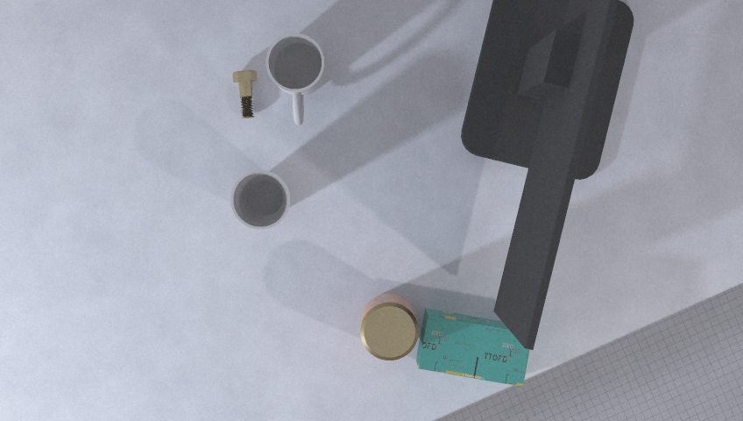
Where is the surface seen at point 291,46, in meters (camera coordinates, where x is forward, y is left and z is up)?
(1.789, 0.096, 0.196)

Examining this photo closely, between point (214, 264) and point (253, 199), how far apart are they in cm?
9.2

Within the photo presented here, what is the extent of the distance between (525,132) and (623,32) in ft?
0.547

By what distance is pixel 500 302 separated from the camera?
1671 millimetres

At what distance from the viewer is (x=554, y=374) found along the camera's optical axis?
8.166 ft

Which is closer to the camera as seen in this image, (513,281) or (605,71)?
(513,281)

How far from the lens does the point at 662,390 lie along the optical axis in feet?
8.169

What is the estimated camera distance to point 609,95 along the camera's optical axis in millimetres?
1785

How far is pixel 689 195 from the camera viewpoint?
1.799 m

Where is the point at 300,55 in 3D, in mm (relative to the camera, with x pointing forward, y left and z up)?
(1789, 86, 185)

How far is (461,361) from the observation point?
5.661 feet

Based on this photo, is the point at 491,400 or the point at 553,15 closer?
the point at 553,15

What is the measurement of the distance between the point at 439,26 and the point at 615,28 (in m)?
0.210

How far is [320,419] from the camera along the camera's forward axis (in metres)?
1.807

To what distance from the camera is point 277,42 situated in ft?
5.530

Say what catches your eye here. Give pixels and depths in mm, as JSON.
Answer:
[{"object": "monitor", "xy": [562, 129], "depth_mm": 1491}, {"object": "can", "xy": [389, 327], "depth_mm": 1681}]

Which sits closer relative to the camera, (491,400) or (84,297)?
(84,297)

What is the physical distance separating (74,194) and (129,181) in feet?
0.224
